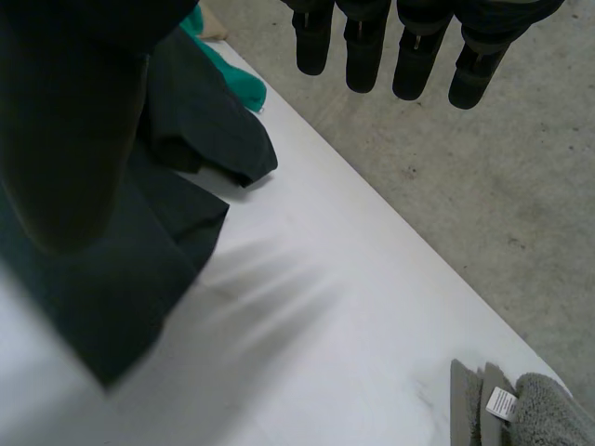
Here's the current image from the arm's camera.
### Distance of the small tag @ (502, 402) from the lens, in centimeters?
34.5 cm

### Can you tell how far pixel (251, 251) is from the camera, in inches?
12.5 in

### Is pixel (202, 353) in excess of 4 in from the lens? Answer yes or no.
Yes

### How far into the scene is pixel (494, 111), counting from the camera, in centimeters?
59.4 cm

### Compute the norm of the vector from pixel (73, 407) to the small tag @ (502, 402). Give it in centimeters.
36.0 cm

